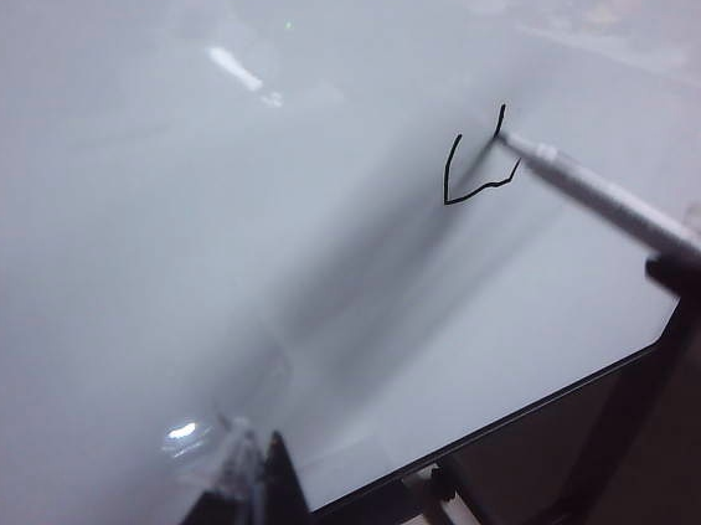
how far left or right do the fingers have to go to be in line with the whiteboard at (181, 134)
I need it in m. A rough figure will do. 0.04 left
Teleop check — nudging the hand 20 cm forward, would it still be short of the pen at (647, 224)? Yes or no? no
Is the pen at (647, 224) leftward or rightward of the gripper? right
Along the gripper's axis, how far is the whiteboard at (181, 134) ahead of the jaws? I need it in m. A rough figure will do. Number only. 0.14
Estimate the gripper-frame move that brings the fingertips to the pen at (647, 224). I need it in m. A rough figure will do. 0.15 right, 0.04 down and 0.16 forward
